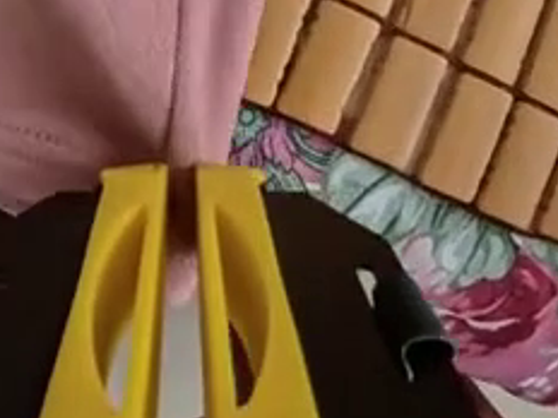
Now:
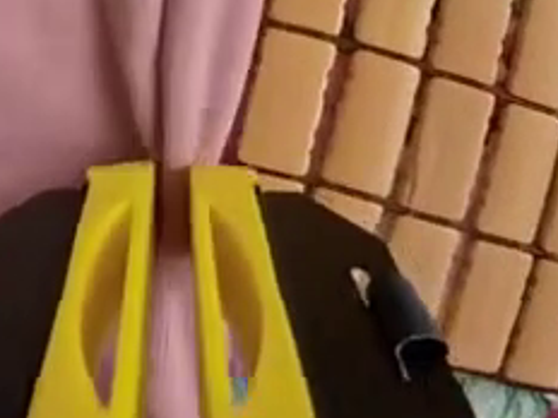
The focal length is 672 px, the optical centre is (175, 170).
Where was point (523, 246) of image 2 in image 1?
[504, 85]
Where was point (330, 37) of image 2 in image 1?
out of view
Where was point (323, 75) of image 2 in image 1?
out of view
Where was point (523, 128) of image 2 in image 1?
out of view
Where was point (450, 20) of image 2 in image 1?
out of view
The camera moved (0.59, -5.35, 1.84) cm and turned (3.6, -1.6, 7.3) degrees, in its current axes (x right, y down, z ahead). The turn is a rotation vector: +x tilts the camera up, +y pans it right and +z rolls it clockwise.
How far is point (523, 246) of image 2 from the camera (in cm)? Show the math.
In image 1: (504, 85)
Lens distortion: too large to triangulate
Estimated depth ≈ 19.5 cm
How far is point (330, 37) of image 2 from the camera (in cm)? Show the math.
In image 1: out of view, so can't triangulate
Estimated depth ≈ 19.4 cm
